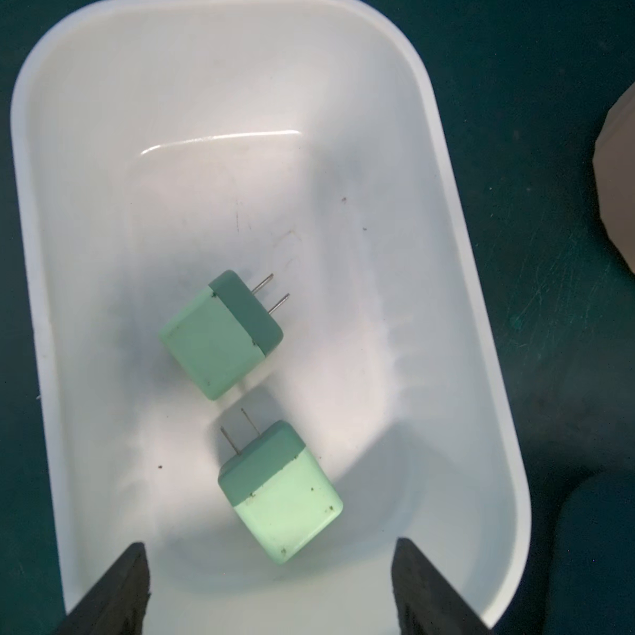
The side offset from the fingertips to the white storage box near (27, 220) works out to 0.083 m to the left.
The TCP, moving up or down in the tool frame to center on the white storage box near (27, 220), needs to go 0.067 m up.
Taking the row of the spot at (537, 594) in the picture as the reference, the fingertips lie above it.
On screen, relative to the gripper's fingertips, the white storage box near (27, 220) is higher.
